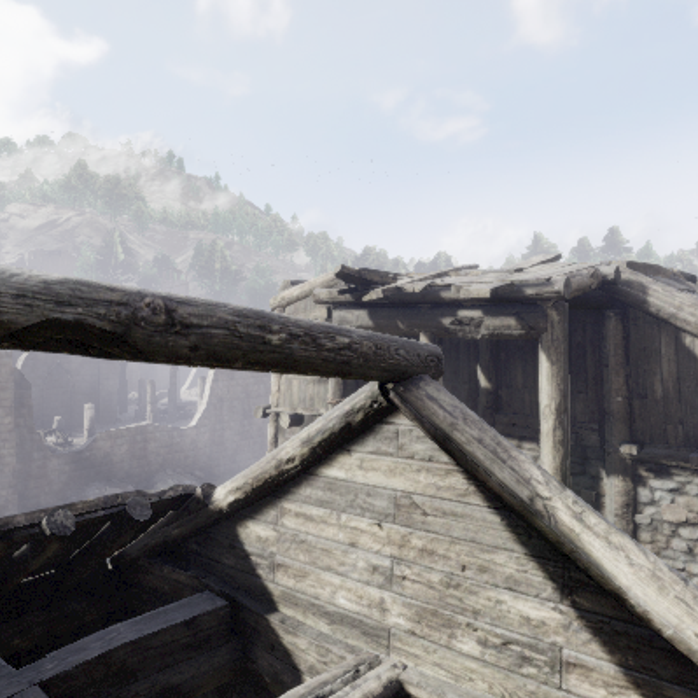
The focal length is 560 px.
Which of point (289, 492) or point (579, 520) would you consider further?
point (289, 492)

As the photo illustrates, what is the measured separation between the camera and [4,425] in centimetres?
2401

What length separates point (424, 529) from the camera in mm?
5011

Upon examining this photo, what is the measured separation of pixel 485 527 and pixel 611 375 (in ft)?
20.8

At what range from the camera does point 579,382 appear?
10.4 metres

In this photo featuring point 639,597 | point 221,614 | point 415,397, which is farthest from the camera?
point 221,614

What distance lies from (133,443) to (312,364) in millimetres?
27340

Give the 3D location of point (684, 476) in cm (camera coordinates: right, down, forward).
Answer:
(542, 206, 926)

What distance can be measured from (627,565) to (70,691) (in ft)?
14.9

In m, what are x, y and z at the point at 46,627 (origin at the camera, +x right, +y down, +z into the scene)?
(-3.75, 3.44, 6.93)

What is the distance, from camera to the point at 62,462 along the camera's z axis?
26201mm

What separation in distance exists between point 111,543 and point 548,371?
6.33 meters

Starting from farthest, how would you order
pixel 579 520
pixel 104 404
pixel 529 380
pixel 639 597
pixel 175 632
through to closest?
pixel 104 404
pixel 529 380
pixel 175 632
pixel 579 520
pixel 639 597

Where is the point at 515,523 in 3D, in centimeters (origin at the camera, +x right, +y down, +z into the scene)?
(131, 138, 452)

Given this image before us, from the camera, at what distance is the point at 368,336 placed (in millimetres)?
4724

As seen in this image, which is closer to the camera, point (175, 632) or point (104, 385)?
point (175, 632)

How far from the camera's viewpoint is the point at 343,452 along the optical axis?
5.64 m

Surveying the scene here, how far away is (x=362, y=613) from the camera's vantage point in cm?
533

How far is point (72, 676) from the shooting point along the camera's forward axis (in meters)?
4.74

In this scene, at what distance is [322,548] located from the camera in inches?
224

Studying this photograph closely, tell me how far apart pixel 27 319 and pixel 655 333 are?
9564 millimetres

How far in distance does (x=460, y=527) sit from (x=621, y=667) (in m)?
1.42
